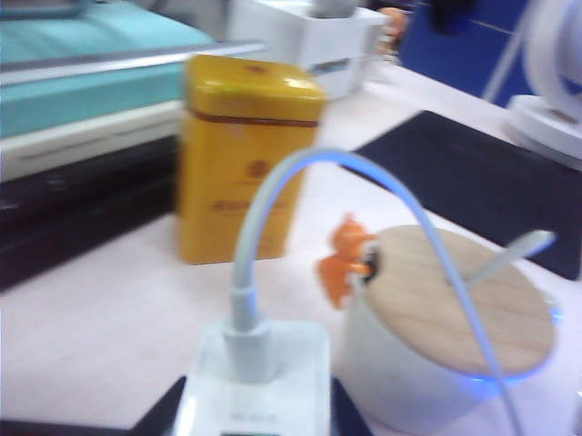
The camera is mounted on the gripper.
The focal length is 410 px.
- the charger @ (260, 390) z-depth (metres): 0.088
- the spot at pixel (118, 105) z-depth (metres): 0.308
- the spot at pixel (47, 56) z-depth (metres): 0.298
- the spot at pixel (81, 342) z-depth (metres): 0.234
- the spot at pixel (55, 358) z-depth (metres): 0.224
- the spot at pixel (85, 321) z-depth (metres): 0.246
